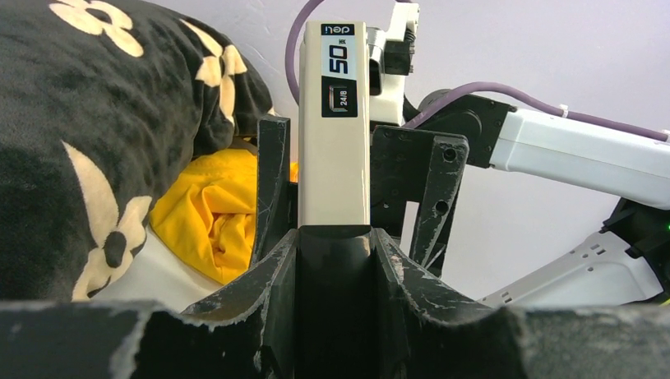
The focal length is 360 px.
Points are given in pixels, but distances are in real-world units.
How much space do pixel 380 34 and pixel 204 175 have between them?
0.445 metres

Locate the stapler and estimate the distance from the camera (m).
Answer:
(334, 125), 0.130 m

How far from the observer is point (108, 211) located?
286 millimetres

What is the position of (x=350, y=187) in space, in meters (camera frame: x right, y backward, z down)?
(0.006, -0.125, -0.001)

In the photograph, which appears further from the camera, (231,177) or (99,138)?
(231,177)

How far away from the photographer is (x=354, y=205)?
0.124m

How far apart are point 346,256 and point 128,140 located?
0.974 ft

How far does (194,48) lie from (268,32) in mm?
202

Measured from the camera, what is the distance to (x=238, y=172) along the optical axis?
62.6cm

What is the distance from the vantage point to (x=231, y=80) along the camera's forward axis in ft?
1.864

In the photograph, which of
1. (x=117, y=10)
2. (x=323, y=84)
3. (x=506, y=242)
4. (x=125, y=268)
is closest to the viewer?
(x=323, y=84)

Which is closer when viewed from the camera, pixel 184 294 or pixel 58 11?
pixel 58 11

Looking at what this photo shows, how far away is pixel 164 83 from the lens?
1.369ft

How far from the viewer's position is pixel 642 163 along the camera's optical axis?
0.964ft

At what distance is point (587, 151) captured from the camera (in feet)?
0.966

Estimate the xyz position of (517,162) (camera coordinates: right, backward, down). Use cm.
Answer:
(15.7, -30.1, -2.3)

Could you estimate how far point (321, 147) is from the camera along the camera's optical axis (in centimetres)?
12.8

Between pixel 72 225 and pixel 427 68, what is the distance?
0.572 metres
